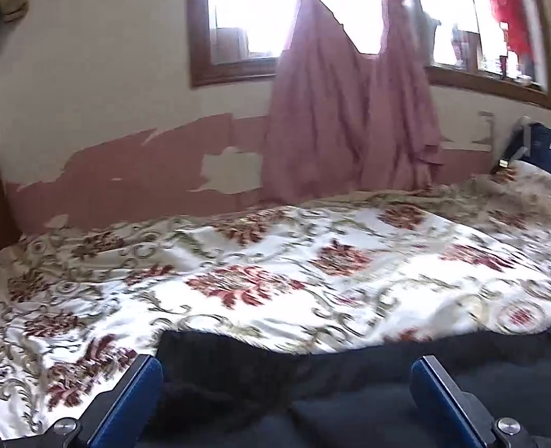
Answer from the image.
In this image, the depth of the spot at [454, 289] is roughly 17.2 inches.
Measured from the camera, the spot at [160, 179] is 48.0 inches away.
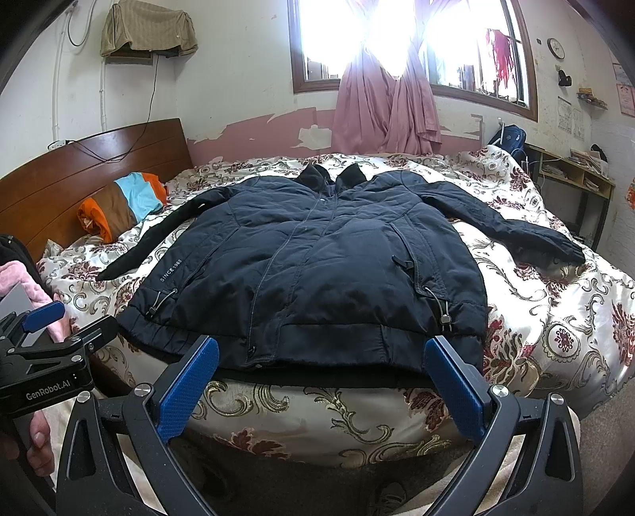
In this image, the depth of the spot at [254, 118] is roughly 57.8 inches.
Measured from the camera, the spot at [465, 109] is 45.5 inches away.
